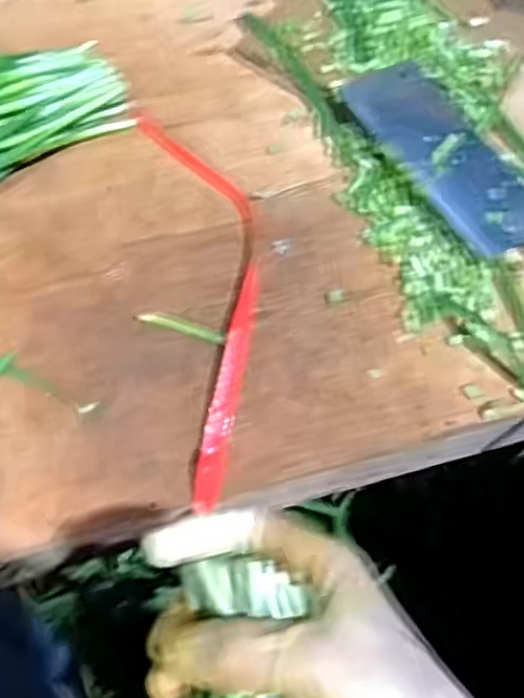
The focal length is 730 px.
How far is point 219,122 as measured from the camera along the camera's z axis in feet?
1.772

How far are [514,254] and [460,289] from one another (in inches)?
1.81

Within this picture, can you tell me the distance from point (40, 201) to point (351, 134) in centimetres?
22.8

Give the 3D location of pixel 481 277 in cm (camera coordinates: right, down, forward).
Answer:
(14.4, -4.8, 49.0)

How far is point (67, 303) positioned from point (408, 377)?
0.221m

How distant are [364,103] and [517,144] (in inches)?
4.58

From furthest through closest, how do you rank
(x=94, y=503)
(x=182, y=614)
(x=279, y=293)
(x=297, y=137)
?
(x=297, y=137) → (x=279, y=293) → (x=94, y=503) → (x=182, y=614)

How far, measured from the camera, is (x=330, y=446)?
0.441 m

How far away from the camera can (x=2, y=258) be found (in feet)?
1.553

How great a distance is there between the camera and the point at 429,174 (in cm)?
50.8

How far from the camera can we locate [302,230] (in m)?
0.500

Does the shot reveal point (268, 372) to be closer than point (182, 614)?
No

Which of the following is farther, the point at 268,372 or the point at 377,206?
the point at 377,206

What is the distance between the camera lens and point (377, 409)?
1.475ft

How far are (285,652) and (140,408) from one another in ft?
0.697

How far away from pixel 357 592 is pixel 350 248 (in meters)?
0.263

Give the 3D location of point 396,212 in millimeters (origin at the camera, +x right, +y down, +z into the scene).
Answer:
(92, -95, 505)

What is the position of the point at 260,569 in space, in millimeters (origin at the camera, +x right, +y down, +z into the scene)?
(-1, 83, 284)

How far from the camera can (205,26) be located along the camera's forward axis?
58.0 cm

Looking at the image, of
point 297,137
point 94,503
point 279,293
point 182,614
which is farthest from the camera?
point 297,137

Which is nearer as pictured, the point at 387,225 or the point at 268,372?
the point at 268,372

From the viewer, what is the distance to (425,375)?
465mm

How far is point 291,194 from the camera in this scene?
0.515 meters
